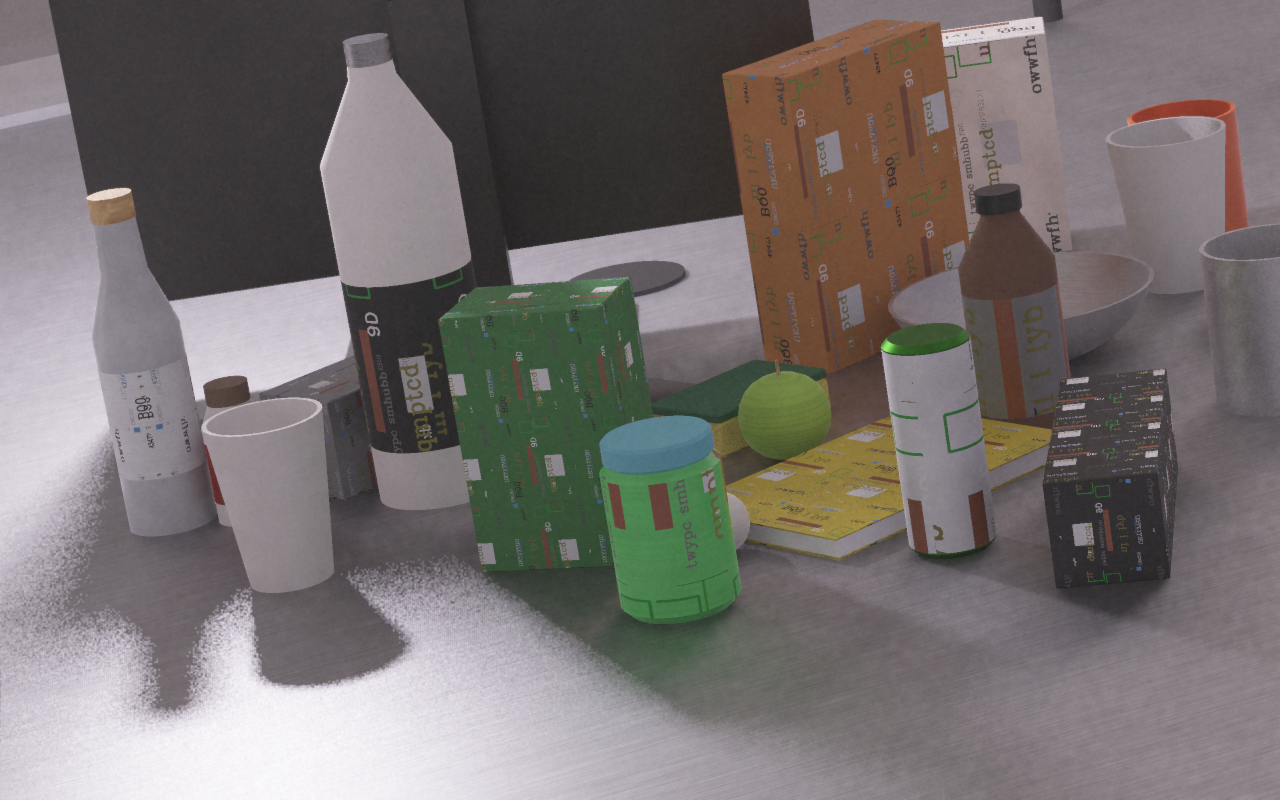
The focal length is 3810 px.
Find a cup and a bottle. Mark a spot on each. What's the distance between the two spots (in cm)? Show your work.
Cup: at (275, 490), depth ≈ 238.5 cm
Bottle: at (146, 381), depth ≈ 253.7 cm
Gap across the image ≈ 12.2 cm
Depth gap = 253.7 − 238.5 = 15.2 cm
Total distance = √(gap across the image² + depth gap²) = √(12.2² + 15.2²) = 19.5 cm
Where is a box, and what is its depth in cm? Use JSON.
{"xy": [1111, 479], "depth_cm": 217.4}
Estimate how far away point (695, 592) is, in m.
2.232
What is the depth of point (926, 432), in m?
2.252
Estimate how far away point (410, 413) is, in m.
2.513
